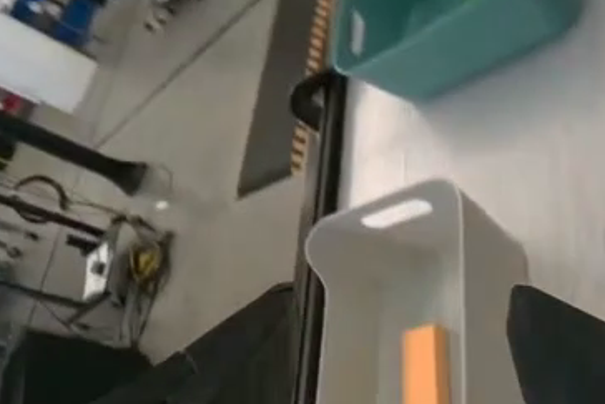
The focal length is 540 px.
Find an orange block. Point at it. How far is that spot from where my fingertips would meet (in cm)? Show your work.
Where the fingertips would meet: at (407, 307), depth ≈ 11.0 cm
Orange block: at (423, 371), depth ≈ 36.2 cm
Ahead = object depth − fingertip depth = 36.2 − 11.0 = 25.2 cm
Right of the fingertips ≈ 3.4 cm
Down from the fingertips ≈ 8.7 cm
Total distance = √(ahead² + right² + down²) = √(25.2² + 3.4² + 8.7²) = 26.9 cm
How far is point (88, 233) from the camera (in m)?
3.399
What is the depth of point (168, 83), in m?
3.940
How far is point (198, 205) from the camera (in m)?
2.912
